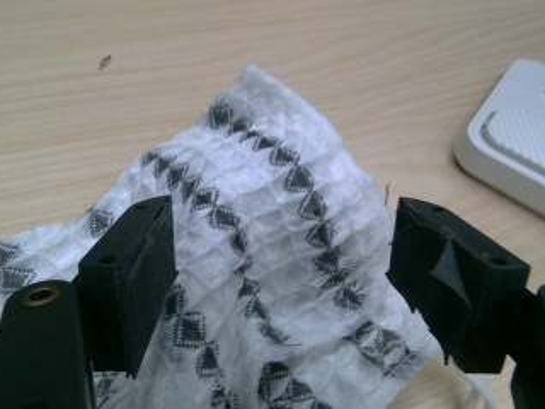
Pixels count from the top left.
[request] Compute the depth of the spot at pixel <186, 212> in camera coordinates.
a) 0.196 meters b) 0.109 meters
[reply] b
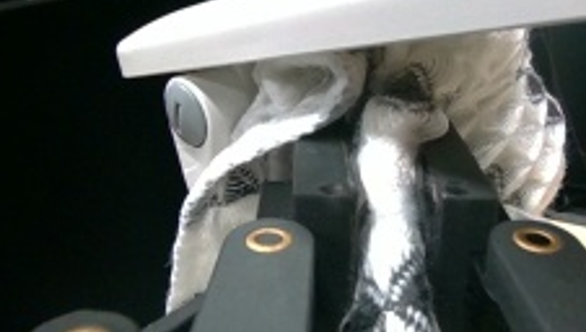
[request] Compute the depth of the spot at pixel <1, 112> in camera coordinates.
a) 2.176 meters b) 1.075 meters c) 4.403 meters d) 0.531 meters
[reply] b
